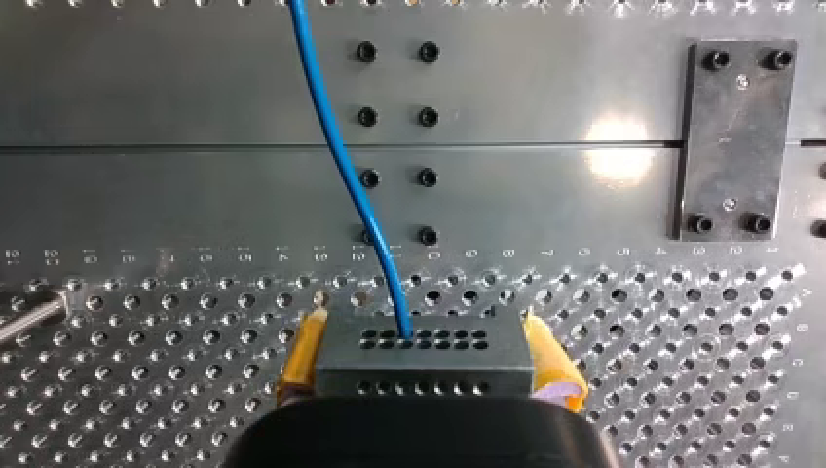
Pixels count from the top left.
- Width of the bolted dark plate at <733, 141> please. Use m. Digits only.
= 0.052
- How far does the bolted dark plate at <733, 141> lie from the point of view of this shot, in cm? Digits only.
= 29.5
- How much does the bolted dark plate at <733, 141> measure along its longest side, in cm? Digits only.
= 9.9
